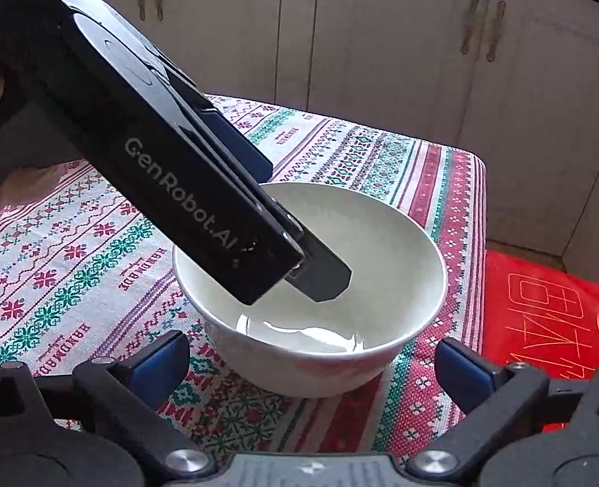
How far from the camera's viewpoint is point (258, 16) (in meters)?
0.912

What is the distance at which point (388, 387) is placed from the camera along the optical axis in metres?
0.180

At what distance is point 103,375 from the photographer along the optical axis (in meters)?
0.086

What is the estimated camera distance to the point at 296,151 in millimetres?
367

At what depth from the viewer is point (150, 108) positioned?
0.265 feet

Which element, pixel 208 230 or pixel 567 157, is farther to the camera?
pixel 567 157

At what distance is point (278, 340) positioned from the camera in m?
0.199

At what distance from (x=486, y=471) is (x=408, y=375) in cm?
14.1

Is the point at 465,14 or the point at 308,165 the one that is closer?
the point at 308,165

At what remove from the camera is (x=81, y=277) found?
0.724 feet

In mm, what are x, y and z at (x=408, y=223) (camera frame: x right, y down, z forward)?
(51, -9, 193)

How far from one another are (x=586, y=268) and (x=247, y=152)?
0.956m

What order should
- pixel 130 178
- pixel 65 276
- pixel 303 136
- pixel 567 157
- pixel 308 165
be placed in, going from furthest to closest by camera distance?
pixel 567 157
pixel 303 136
pixel 308 165
pixel 65 276
pixel 130 178

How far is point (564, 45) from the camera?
0.716 metres

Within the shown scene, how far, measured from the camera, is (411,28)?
32.47 inches

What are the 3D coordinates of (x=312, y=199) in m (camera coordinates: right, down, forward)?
(0.006, -0.022, 0.211)

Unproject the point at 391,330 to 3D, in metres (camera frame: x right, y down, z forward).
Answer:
(0.040, 0.038, 0.177)

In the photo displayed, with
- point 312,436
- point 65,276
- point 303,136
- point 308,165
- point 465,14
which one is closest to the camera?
point 312,436

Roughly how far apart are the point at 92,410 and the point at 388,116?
98.4 centimetres

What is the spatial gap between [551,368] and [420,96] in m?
0.832

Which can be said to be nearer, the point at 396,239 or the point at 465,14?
the point at 396,239

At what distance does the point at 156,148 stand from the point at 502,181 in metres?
1.028

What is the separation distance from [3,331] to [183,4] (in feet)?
3.327
